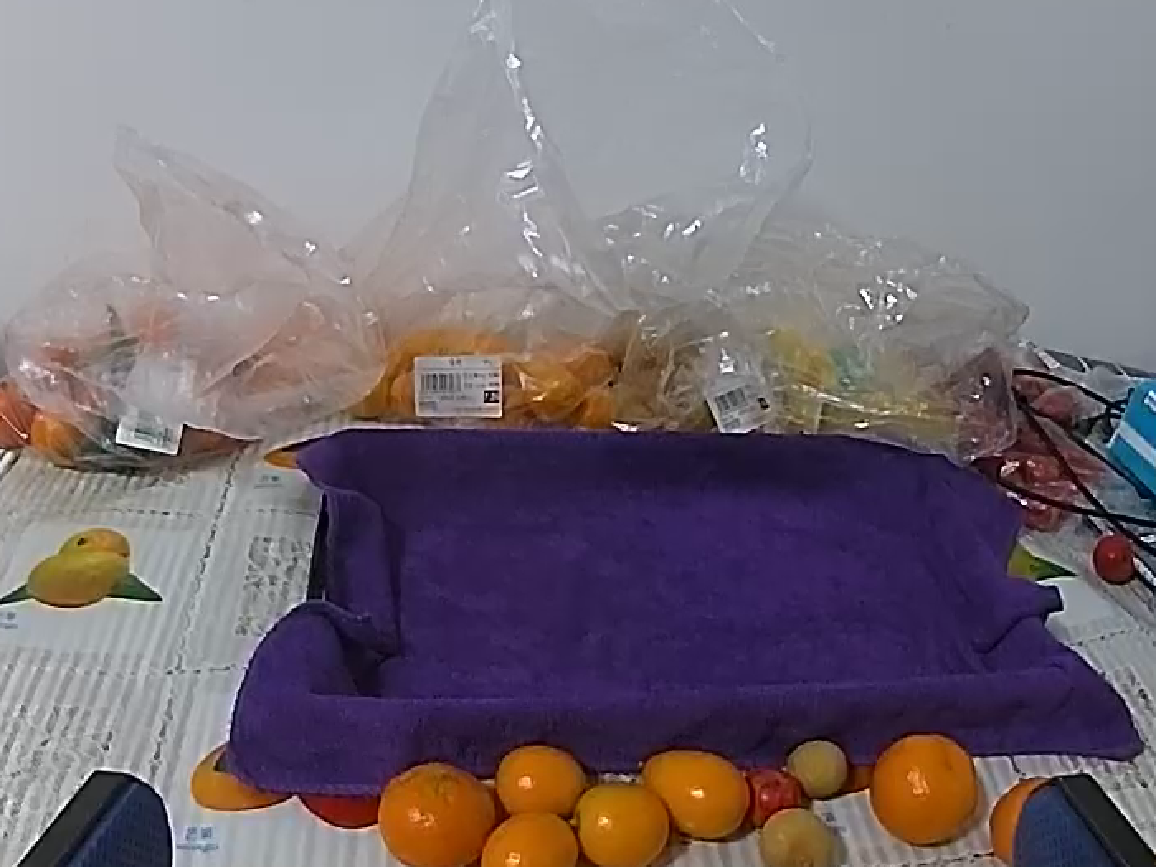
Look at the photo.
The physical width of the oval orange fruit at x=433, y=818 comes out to 0.039 m.
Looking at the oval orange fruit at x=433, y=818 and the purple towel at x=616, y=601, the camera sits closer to the oval orange fruit.
